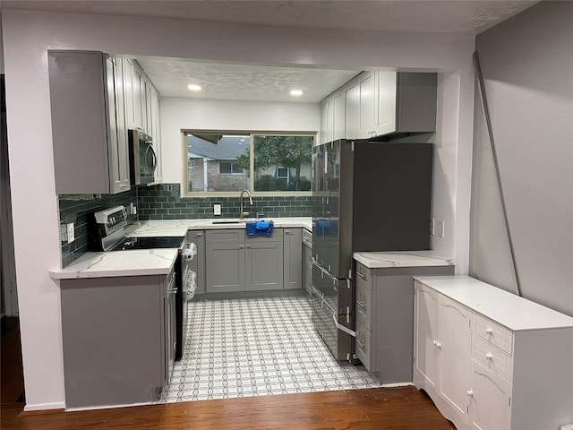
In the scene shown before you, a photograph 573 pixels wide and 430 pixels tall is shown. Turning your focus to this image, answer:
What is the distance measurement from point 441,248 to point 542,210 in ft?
2.96

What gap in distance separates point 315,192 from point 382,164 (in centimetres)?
81

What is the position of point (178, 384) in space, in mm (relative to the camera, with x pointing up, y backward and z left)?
(-1217, -2818, 774)

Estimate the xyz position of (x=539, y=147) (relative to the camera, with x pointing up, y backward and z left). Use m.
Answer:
(0.37, -2.18, -1.40)

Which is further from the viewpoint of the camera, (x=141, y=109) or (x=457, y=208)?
(x=141, y=109)

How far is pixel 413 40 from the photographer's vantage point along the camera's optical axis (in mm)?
2668

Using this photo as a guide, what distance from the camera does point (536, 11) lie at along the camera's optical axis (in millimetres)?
2182

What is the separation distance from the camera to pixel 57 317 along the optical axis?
2.44 meters

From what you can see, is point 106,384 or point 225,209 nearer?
point 106,384

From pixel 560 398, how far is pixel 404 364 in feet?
3.48

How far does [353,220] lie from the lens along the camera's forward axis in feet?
9.70

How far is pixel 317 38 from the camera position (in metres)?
2.57

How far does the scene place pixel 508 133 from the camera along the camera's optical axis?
2.43 metres

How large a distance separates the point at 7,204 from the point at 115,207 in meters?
0.98

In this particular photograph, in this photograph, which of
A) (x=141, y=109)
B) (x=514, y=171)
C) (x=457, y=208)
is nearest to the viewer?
(x=514, y=171)

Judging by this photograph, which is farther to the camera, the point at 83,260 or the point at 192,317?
the point at 192,317

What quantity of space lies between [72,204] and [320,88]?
2.83 metres

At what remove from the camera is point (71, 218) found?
2.65 m

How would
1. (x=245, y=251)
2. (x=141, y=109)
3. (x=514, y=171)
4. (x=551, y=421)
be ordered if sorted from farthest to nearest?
(x=245, y=251) → (x=141, y=109) → (x=514, y=171) → (x=551, y=421)

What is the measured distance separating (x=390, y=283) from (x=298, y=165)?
9.91 ft

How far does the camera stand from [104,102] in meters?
2.36

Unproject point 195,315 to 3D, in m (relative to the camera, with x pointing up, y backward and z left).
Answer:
(-1.09, -4.25, 0.98)

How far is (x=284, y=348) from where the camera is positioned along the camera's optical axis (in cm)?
343
